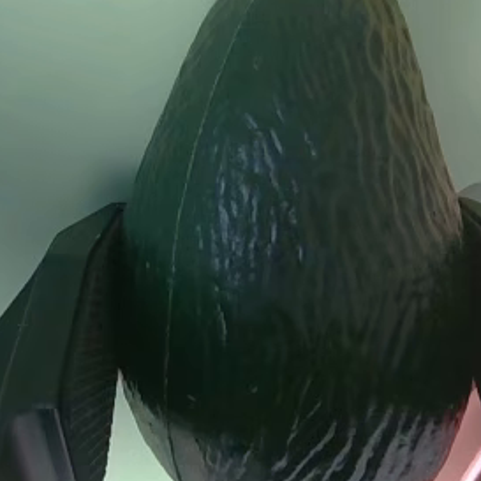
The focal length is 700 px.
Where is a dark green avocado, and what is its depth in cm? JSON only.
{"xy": [296, 337], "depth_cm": 9.2}
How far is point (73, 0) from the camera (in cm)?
12.4
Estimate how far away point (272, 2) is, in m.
0.099
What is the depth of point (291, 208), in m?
0.092
